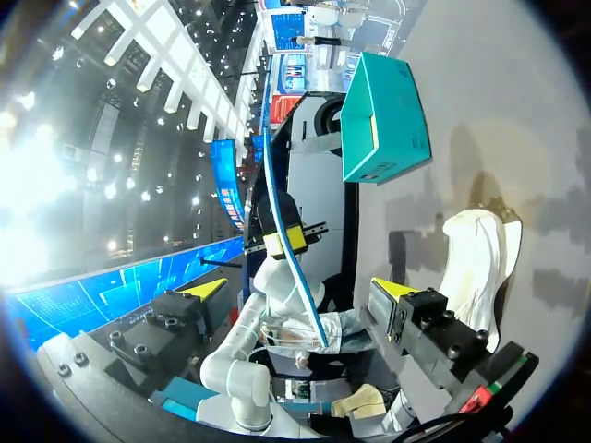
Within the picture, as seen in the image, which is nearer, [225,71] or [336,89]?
[336,89]

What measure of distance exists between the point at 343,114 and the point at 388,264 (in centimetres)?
60.2

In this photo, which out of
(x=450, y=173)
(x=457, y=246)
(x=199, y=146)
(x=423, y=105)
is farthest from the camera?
(x=199, y=146)

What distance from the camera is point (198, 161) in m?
6.023

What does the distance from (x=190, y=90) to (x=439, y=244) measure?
724.5 cm

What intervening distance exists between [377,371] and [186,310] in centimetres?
277.0

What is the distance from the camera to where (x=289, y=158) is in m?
2.668

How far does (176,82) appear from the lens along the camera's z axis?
4.193 metres

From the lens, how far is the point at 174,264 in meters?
5.113

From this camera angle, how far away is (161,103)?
412.0 centimetres

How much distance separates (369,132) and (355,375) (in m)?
3.466

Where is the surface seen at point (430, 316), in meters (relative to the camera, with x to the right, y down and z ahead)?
(0.054, 0.042, 0.059)

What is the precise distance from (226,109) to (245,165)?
2569mm

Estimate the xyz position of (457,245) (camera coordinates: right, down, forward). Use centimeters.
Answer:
(19.6, 4.1, 18.2)

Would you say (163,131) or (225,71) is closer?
(163,131)

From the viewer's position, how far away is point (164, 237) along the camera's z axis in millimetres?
4959

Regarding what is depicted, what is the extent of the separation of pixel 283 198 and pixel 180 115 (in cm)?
680.5

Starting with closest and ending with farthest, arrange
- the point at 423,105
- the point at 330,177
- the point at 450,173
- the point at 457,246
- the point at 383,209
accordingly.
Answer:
the point at 457,246 < the point at 450,173 < the point at 423,105 < the point at 383,209 < the point at 330,177

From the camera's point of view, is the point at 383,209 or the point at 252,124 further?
the point at 252,124

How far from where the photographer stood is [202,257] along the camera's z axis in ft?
20.387

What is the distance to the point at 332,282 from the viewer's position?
8.614 feet

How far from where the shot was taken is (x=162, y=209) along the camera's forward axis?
4883 mm

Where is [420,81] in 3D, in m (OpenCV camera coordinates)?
(0.303, -0.329, 0.337)
